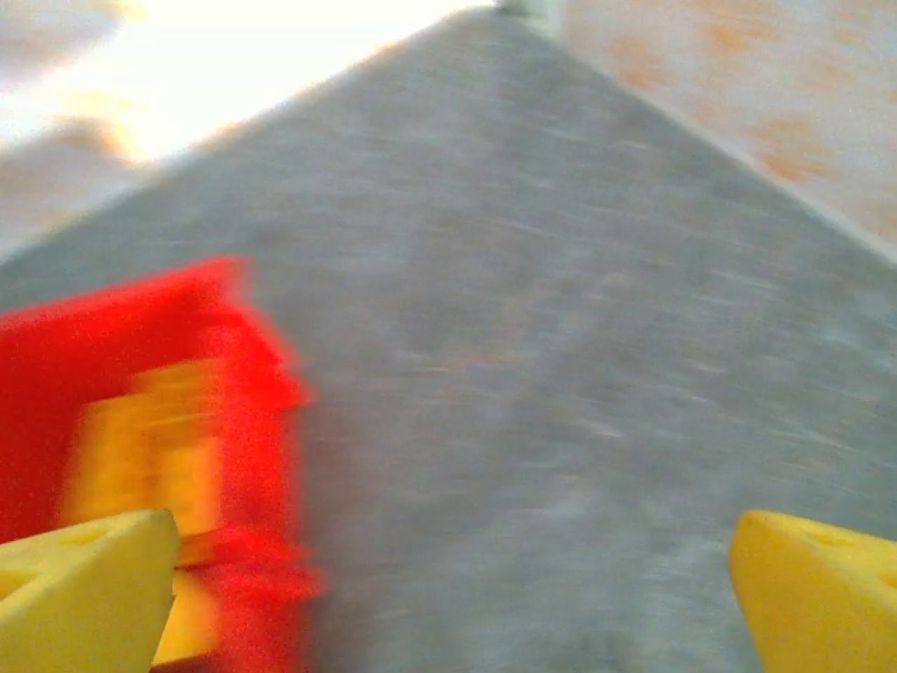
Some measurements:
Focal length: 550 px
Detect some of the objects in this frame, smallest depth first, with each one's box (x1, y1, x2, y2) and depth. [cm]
yellow block: [153, 571, 216, 666], 20.6 cm
red plastic bin: [0, 258, 324, 673], 24.8 cm
yellow block: [62, 360, 219, 565], 25.3 cm

